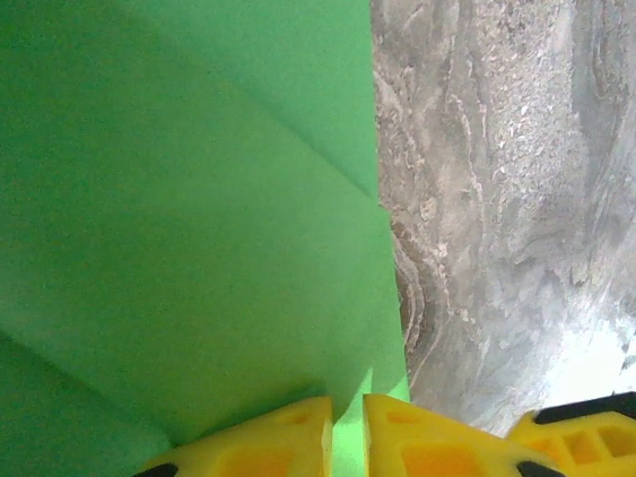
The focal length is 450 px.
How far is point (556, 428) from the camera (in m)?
0.141
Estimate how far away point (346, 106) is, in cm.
7.1
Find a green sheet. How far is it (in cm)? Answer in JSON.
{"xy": [167, 245], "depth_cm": 5.8}
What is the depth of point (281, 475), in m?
0.067
